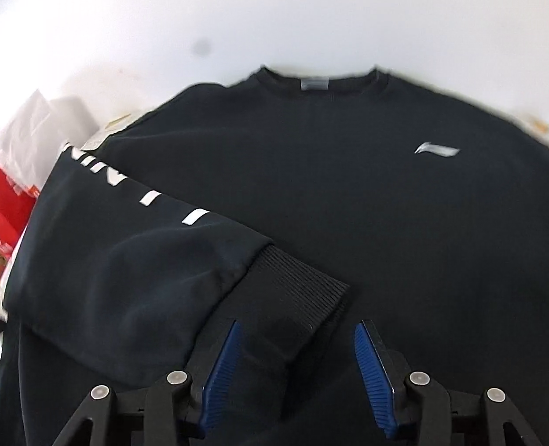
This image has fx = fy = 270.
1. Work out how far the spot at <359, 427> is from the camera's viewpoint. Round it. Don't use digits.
ten centimetres
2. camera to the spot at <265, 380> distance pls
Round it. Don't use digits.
twelve centimetres
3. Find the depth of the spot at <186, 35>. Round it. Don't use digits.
thirty-three centimetres
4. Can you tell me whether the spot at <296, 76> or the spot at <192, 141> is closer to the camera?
the spot at <192, 141>
